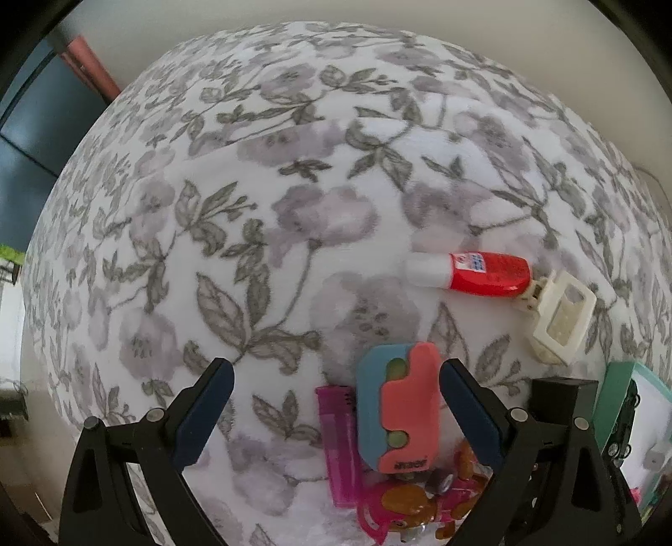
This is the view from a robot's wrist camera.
Question: nearer the camera? the surface at (429, 339) or the surface at (300, 131)
Reply in plain English.
Answer: The closer one is the surface at (429, 339).

Question: nearer the camera? the surface at (519, 106) or the surface at (147, 150)
Reply in plain English.
Answer: The closer one is the surface at (519, 106).

Question: nearer the camera? the surface at (392, 489) or the surface at (314, 429)
Reply in plain English.
Answer: The closer one is the surface at (392, 489).

Question: What's the camera's distance to the surface at (238, 290)? Reply in plain English.
Answer: Approximately 6.1 inches.

